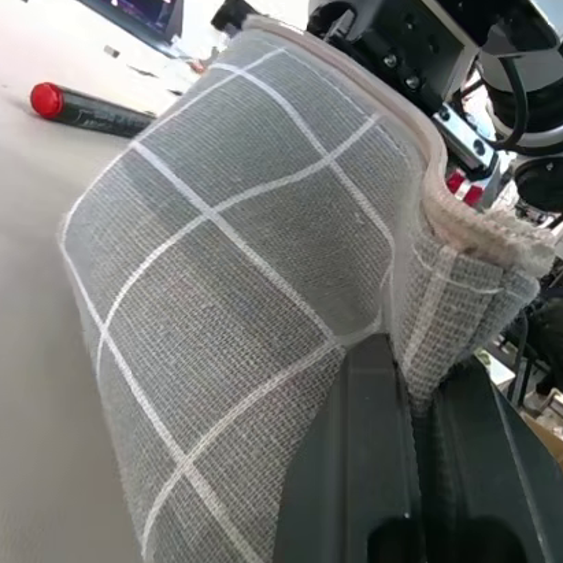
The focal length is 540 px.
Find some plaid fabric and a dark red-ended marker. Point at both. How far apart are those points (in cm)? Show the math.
Plaid fabric: at (255, 237), depth ≈ 11.4 cm
Dark red-ended marker: at (63, 104), depth ≈ 28.8 cm
Gap in the image plane ≈ 16.6 cm
Depth gap = 28.8 - 11.4 = 17.4 cm
Straight-line distance = √(gap in the image plane² + depth gap²) = √(16.6² + 17.4²) = 24.0 cm
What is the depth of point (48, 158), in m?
0.244
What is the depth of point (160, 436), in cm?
9.8
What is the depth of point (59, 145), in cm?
26.8
